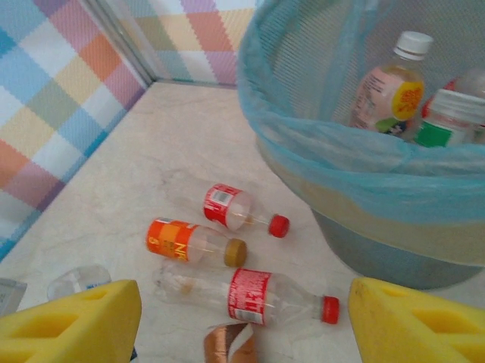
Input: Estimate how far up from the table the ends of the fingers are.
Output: 12 in.
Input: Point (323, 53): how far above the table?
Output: 8 in.
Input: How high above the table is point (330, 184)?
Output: 10 in.
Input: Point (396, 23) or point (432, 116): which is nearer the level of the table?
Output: Point (432, 116).
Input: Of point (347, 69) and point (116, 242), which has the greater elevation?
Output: Point (347, 69).
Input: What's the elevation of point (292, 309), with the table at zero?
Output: 1 in.
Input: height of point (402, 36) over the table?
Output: 8 in.
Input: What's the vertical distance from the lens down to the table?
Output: 16 in.
